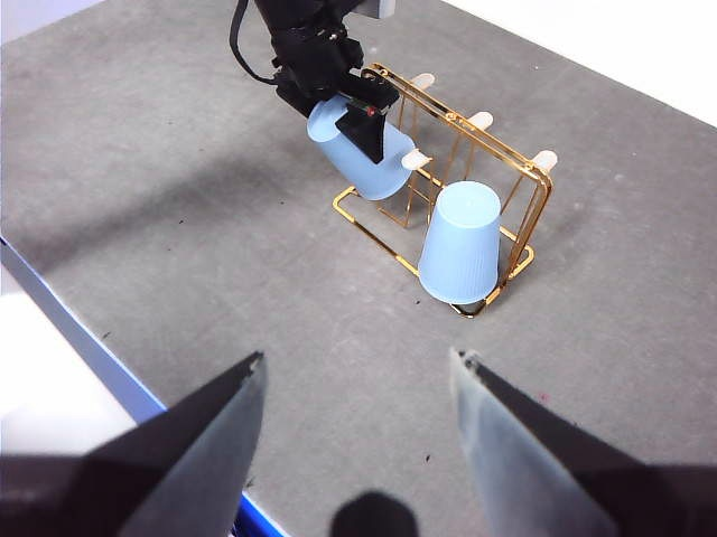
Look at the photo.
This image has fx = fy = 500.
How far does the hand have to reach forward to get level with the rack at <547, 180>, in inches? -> Around 11.6 inches
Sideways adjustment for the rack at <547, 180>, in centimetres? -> Right: 14.7 centimetres
